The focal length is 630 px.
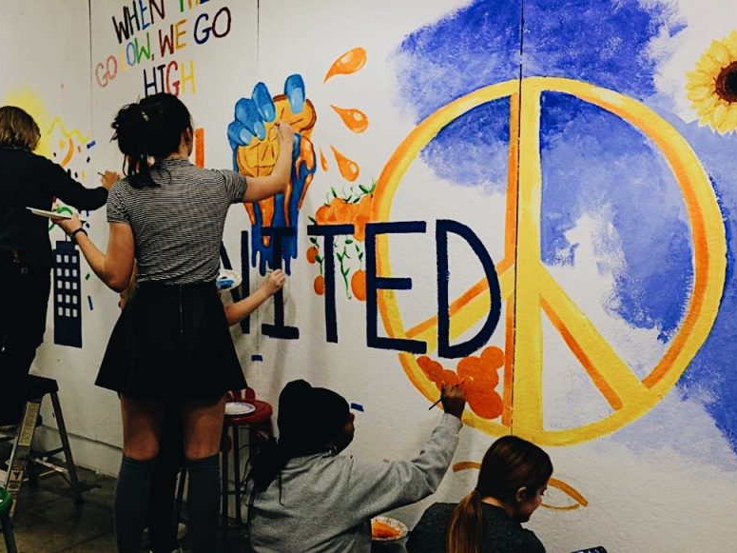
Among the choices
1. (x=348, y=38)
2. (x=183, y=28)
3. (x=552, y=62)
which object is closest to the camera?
(x=552, y=62)

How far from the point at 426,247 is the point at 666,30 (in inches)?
36.7

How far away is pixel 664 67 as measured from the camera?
67.8 inches

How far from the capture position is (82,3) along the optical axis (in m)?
3.19

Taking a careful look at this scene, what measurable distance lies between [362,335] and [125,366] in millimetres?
824

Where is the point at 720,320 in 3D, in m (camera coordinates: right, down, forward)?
(0.92, 0.11, 1.67)

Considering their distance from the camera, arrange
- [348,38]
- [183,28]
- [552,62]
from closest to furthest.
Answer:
[552,62] < [348,38] < [183,28]

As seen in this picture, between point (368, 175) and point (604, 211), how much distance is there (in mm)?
827

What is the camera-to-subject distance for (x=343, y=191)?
7.66 ft

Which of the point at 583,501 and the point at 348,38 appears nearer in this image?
the point at 583,501

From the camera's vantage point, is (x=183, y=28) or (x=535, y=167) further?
(x=183, y=28)

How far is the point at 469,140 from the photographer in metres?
2.02

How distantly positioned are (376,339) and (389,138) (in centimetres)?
71

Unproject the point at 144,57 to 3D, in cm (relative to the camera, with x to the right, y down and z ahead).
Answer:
(-106, -103, 297)

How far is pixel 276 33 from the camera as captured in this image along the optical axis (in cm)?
250

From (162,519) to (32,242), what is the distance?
4.38 ft

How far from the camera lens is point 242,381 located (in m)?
2.02

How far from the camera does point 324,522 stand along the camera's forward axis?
1.63m

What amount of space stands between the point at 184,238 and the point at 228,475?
138 cm

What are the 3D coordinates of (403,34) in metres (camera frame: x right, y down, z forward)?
(0.12, -0.82, 2.16)

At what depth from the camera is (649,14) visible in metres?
1.74

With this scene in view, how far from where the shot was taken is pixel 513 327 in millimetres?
1980

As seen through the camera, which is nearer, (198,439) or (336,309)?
(198,439)
